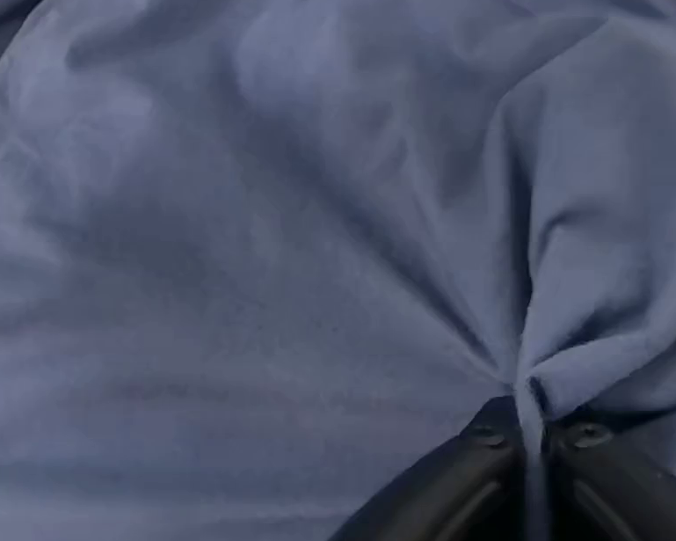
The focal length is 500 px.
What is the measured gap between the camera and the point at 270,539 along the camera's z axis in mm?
122

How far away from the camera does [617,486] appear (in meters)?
0.07

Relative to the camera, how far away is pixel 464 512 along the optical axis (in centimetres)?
7.3

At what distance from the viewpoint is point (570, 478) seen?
74mm

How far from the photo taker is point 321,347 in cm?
13.7

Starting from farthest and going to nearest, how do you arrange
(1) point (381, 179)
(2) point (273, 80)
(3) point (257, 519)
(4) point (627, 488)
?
(2) point (273, 80) > (1) point (381, 179) > (3) point (257, 519) > (4) point (627, 488)

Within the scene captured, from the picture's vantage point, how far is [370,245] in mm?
143

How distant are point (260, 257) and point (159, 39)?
105 mm

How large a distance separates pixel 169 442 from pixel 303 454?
39 millimetres

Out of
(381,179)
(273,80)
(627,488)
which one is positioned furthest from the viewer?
(273,80)

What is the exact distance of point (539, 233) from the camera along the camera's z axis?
4.99 inches

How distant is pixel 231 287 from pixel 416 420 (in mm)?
64

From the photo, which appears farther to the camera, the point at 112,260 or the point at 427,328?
the point at 112,260

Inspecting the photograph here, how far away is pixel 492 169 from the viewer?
0.14 m

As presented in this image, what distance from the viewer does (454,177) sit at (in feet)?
0.46

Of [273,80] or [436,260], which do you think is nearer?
[436,260]

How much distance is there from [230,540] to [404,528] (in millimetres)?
74

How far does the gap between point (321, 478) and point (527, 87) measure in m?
0.13

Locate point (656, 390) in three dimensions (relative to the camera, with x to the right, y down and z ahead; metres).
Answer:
(0.084, 0.037, 0.116)

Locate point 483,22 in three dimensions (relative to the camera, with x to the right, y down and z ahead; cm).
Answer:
(5.0, -9.3, 16.7)

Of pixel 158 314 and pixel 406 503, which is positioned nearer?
pixel 406 503

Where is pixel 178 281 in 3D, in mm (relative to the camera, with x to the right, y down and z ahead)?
(-49, 4, 152)
